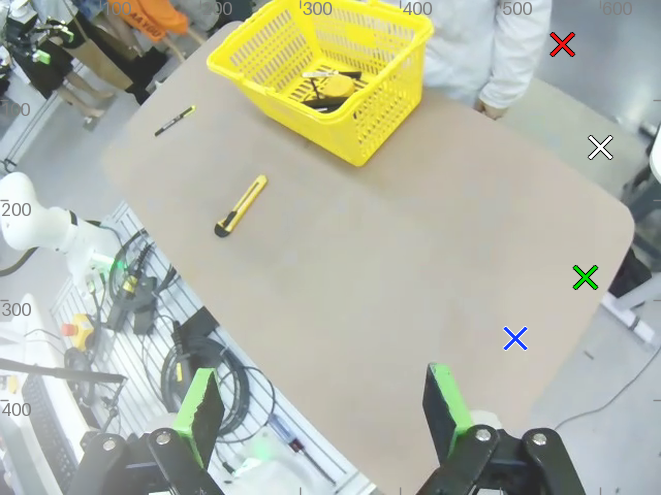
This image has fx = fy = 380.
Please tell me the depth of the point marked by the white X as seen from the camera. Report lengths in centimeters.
130.2
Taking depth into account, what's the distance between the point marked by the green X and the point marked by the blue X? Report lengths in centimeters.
14.0
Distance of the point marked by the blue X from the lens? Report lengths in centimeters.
48.4
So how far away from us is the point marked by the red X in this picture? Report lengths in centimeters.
148.6
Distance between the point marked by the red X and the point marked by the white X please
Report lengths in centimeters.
68.9
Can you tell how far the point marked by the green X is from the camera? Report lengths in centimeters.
45.2
